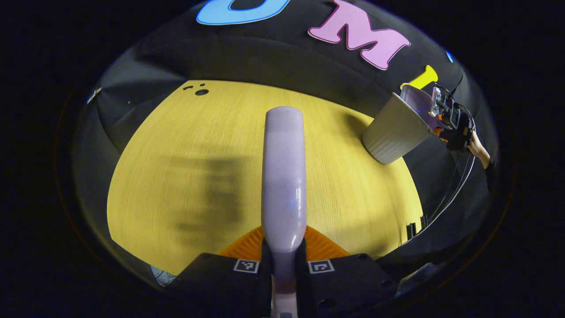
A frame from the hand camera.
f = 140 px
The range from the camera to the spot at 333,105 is 0.62 meters.
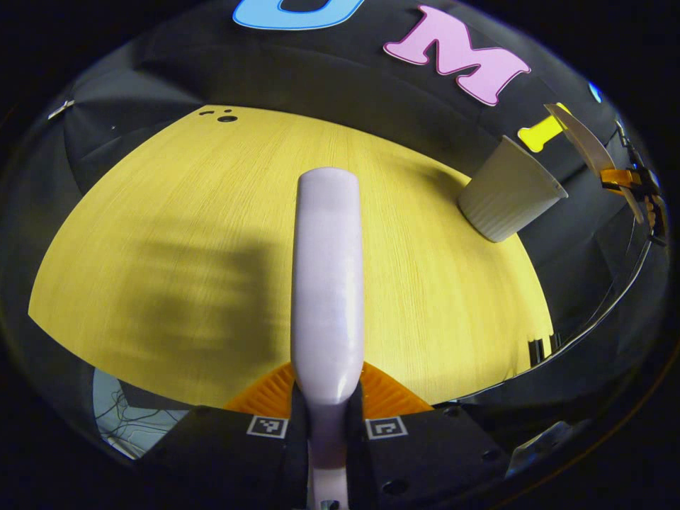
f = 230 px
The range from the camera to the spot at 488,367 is 0.27 meters.
